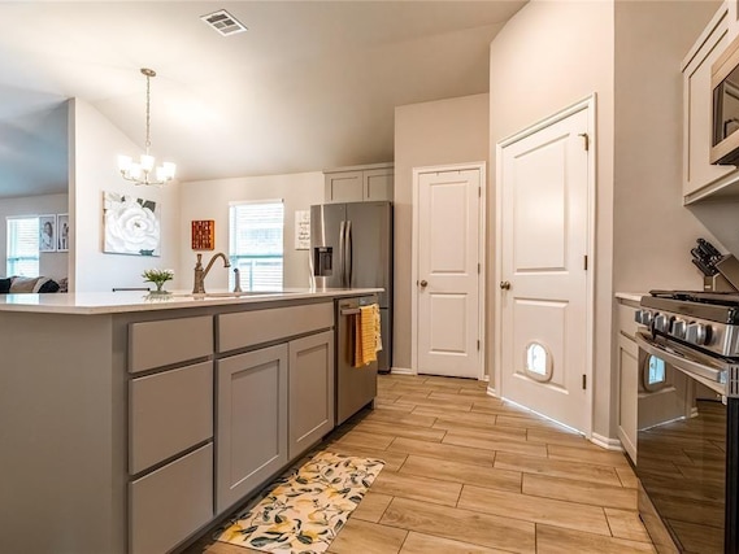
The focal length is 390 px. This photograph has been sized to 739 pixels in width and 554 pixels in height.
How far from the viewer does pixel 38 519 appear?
1212mm

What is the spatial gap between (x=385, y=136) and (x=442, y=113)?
938mm

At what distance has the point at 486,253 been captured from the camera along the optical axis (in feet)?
12.7

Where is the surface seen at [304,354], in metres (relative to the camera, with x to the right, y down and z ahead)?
(-0.34, 0.41, 2.08)

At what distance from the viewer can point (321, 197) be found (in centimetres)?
575

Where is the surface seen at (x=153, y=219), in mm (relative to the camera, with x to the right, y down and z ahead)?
(-3203, -849, 5859)

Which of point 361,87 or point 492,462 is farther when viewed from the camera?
point 361,87

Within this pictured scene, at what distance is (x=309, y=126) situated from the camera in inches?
192

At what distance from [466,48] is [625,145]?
6.27ft

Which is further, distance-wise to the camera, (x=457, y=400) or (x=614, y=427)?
(x=457, y=400)

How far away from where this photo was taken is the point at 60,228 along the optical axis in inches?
279

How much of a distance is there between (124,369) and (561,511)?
1778 millimetres

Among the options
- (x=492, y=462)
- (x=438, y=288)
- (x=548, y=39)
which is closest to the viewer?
(x=492, y=462)

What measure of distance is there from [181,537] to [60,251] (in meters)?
7.76

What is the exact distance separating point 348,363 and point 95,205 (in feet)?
13.9

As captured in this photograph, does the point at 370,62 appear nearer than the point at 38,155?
Yes

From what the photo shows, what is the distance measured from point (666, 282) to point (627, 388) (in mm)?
704

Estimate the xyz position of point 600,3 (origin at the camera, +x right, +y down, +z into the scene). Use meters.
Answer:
(1.40, -1.66, 2.38)

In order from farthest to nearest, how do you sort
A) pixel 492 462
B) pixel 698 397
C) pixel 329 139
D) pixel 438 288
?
pixel 329 139 → pixel 438 288 → pixel 492 462 → pixel 698 397

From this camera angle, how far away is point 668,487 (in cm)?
127

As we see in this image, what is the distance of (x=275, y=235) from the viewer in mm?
5944

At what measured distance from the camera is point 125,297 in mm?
1570

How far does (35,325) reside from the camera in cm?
123
